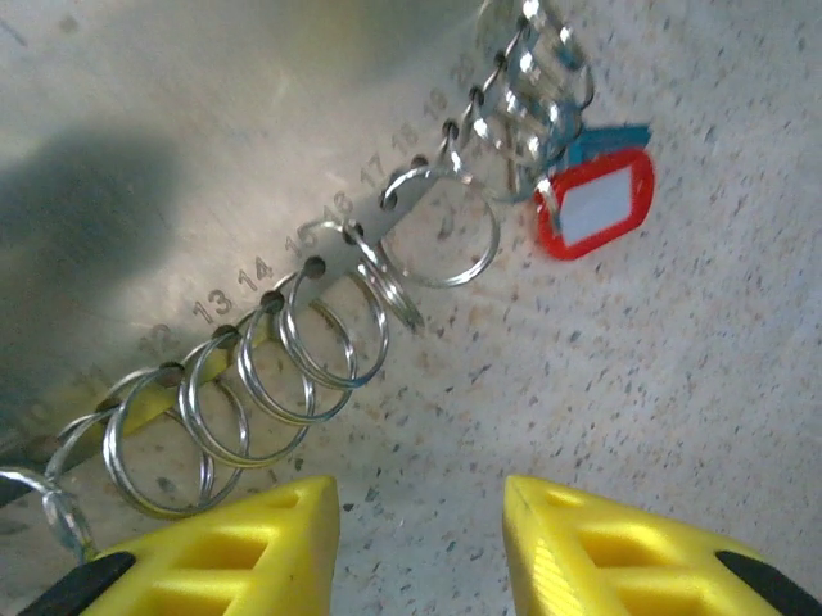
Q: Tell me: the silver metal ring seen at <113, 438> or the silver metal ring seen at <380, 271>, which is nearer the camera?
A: The silver metal ring seen at <113, 438>.
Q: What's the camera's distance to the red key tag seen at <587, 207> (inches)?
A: Approx. 4.9 inches.
